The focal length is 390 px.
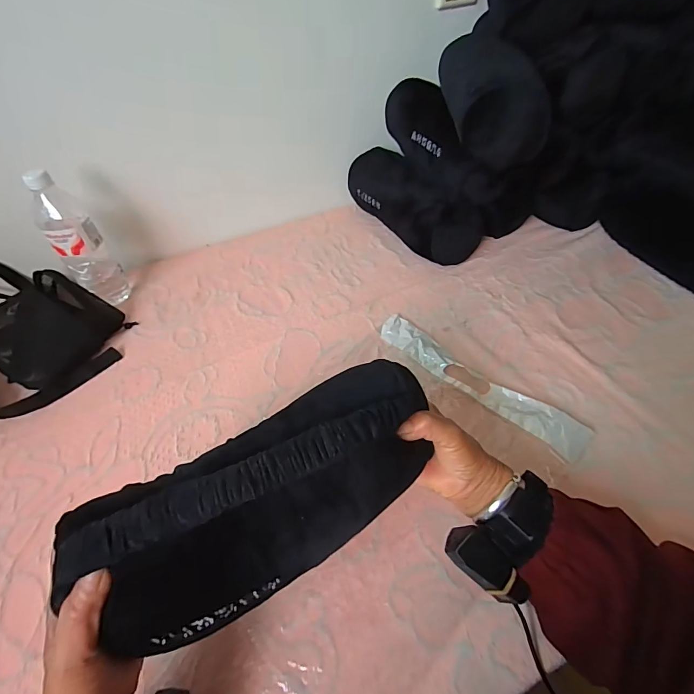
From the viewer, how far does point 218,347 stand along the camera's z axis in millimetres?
599

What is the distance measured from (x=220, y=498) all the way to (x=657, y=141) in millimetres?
838

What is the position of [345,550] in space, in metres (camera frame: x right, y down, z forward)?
(-0.001, 0.203, 0.397)

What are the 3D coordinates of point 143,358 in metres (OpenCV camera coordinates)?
(-0.311, 0.016, 0.597)

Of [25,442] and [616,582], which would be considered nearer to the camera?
[616,582]

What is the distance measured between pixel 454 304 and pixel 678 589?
0.421 m

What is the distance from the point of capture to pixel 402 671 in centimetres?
33.2

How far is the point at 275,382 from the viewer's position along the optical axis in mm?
544

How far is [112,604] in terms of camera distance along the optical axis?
0.821 ft

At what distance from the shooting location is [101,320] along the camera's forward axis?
625 mm

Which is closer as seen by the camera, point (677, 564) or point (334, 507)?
point (334, 507)

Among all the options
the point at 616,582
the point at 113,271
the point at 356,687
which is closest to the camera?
the point at 616,582

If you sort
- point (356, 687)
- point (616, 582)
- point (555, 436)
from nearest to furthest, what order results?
point (616, 582) < point (356, 687) < point (555, 436)

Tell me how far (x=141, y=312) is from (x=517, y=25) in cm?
72.1

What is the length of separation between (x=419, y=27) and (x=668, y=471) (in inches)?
32.19

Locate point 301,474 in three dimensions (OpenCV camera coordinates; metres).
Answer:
(-0.029, 0.080, 0.250)

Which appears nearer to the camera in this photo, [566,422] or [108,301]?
[566,422]

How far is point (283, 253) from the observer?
75.7 cm

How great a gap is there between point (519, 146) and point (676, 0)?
30.8cm

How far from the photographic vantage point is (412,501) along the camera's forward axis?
42.4cm

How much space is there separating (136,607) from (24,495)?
1.056 ft

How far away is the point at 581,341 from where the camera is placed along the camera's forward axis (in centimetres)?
54.1

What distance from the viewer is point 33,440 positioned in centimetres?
51.4
